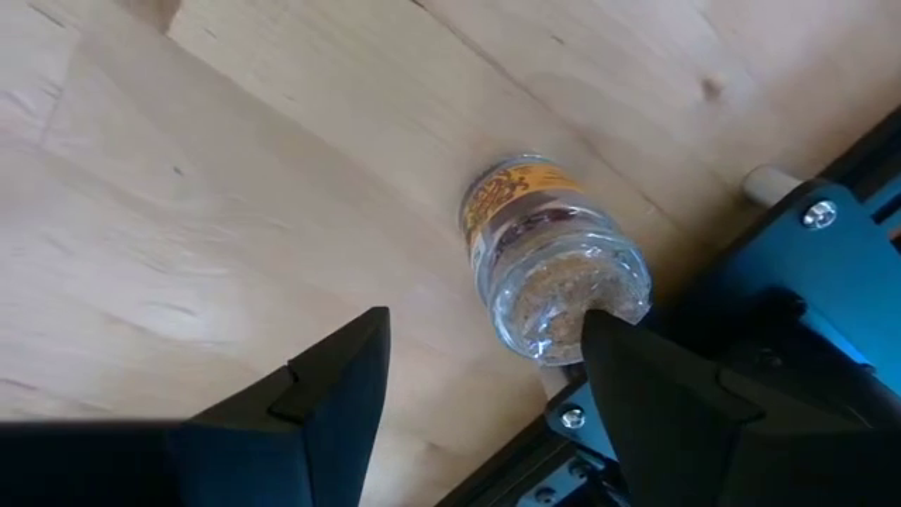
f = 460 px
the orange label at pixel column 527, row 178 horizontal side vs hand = right
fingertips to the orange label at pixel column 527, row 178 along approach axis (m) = 0.036
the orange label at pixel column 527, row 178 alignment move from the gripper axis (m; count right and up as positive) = [0.012, 0.029]
